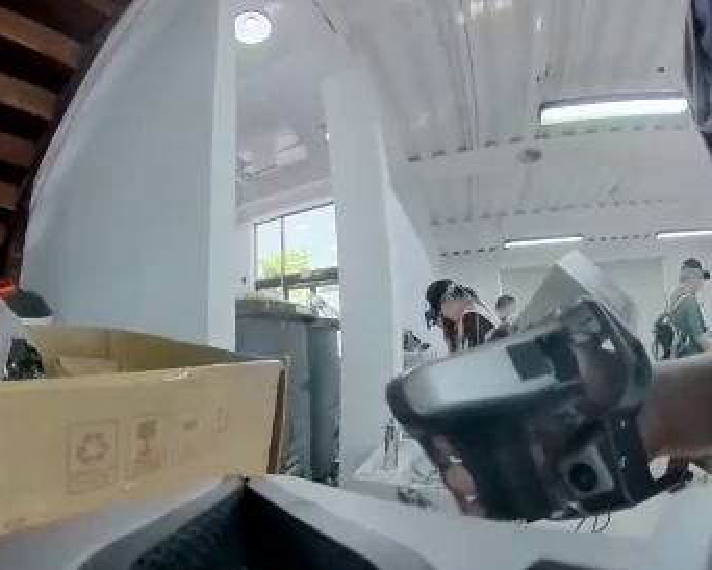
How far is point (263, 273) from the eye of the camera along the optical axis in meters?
4.673

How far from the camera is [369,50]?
1.908 metres

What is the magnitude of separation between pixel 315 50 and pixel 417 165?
188.9 centimetres

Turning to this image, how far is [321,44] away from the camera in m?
1.795

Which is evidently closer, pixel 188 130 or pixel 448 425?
pixel 448 425

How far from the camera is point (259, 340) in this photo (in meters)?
1.008

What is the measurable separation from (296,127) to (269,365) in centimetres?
327.3

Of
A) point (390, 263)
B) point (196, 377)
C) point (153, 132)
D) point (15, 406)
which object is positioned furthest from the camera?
point (390, 263)

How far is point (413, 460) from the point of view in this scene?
111.9 cm

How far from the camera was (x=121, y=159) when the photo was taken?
2.963 ft

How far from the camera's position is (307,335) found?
4.540ft

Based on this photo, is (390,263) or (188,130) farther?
(390,263)

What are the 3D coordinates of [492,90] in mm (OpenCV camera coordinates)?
(1129, -1492, 2364)

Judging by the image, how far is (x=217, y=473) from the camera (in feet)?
1.131

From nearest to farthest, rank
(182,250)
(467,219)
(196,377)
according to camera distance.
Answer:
(196,377) < (182,250) < (467,219)

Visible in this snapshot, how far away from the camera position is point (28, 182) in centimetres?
101.9

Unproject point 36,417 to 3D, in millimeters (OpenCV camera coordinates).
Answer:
(-240, 101, 144)

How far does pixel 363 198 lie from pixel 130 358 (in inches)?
48.69

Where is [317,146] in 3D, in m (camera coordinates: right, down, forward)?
(-0.377, -1.608, 3.570)

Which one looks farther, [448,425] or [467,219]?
[467,219]

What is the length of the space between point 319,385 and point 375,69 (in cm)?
211.5

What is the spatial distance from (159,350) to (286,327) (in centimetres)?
58.6

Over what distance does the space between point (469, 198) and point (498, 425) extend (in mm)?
4904
